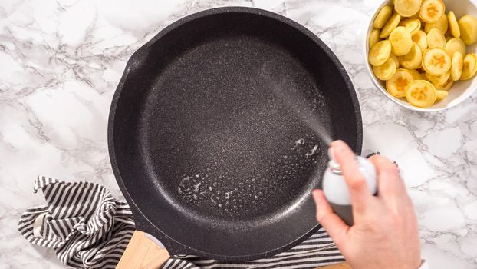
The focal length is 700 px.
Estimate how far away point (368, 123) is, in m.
0.758
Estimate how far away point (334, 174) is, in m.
0.590
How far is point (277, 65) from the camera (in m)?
0.768
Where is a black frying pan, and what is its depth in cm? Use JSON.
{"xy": [228, 131], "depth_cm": 76.3}
